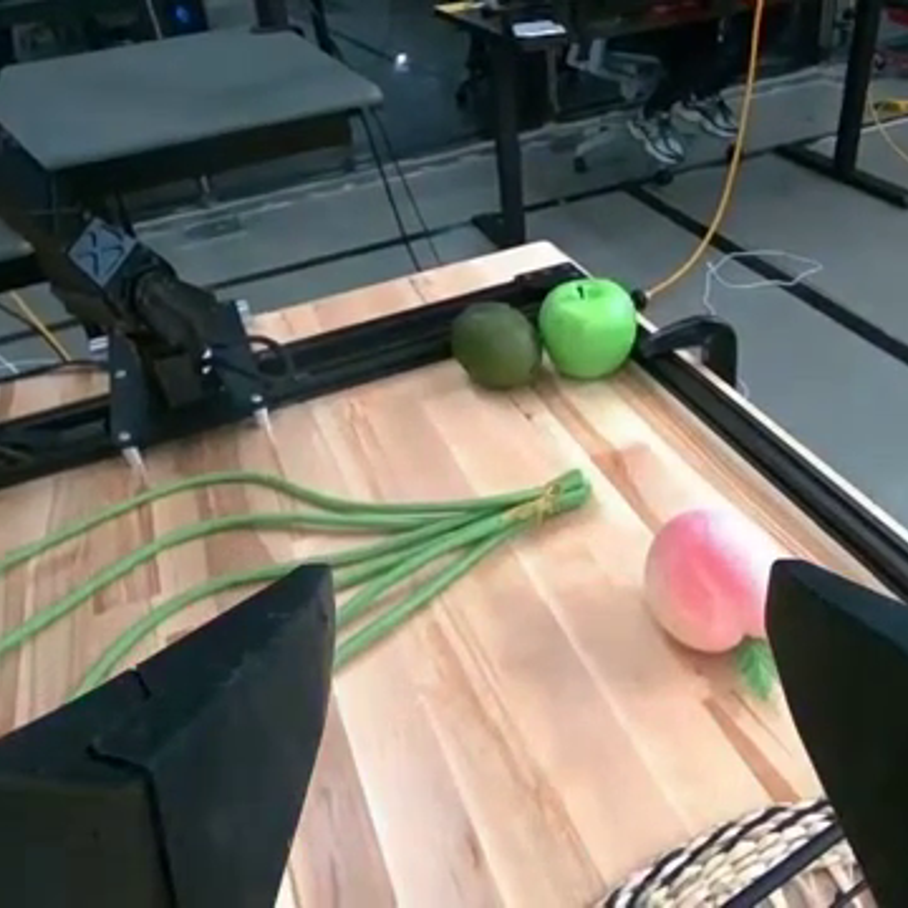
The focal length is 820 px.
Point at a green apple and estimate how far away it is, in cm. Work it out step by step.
Position in the image: (588, 314)
Edge pixels: (587, 278), (587, 377)
Size in the image = 377 - 278 = 99 px
Actual size ≈ 8.0 cm
Depth = focal length × actual size / size in the image = 820 × 8.0 / 99 = 66.3 cm
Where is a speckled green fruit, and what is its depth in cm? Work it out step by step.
Position in the image: (495, 336)
Edge pixels: (452, 346), (541, 346)
Size in the image = 541 - 452 = 89 px
Actual size ≈ 7.5 cm
Depth = focal length × actual size / size in the image = 820 × 7.5 / 89 = 69.1 cm
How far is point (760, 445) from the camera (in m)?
0.575
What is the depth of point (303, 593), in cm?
9.3
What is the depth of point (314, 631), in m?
0.094
